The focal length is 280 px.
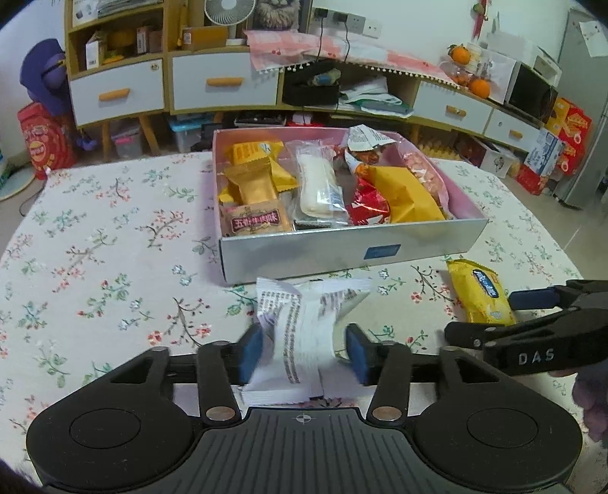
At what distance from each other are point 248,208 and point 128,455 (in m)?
0.179

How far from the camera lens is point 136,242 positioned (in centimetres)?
22.4

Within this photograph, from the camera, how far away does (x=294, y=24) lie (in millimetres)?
835

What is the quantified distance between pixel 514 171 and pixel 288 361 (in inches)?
70.76

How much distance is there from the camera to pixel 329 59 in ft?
2.558

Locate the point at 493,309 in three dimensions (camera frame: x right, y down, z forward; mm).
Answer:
(145, 37, 183)

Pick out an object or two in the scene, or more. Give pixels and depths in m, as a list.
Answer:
- white printed snack packet [300,334]: 0.139 m
- floral tablecloth [114,247]: 0.216 m
- yellow packet [479,293]: 0.194 m

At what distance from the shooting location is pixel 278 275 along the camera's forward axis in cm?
21.1

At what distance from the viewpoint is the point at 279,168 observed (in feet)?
0.819

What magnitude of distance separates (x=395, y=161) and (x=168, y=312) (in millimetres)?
289

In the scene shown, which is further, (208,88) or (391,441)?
(208,88)

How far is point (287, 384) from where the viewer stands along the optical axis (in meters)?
0.136

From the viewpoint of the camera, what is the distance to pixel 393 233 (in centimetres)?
20.7

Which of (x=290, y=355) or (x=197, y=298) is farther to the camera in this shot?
(x=197, y=298)

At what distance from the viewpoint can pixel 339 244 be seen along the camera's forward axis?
0.663 feet

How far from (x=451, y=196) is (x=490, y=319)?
15.7 centimetres

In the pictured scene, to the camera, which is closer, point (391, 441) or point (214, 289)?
point (391, 441)

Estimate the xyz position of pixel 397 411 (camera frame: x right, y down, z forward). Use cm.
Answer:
(2.3, 3.7, 6.1)
